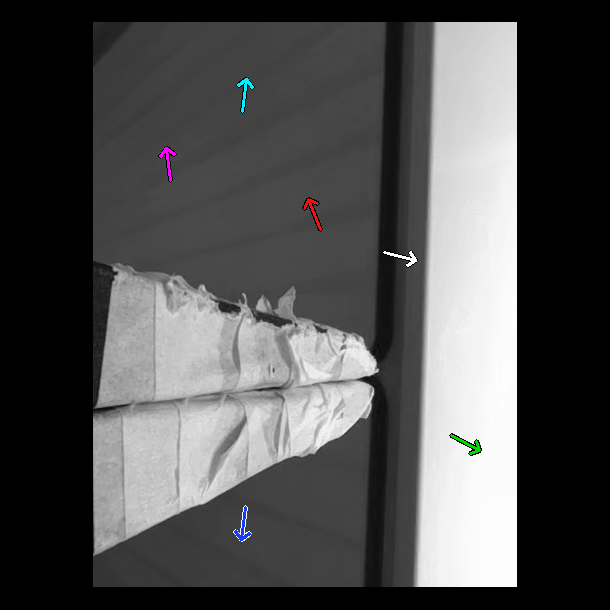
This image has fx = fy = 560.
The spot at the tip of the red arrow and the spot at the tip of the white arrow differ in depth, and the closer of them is the spot at the tip of the white arrow.
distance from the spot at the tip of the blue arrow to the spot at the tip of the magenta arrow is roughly 14.3 in
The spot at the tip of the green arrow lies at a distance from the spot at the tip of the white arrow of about 5.0 in.
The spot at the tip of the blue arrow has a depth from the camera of 15.5 in.
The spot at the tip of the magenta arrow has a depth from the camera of 21.5 in.
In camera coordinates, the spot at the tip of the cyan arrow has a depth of 17.3 in.
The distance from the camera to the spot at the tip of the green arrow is 13.2 in.
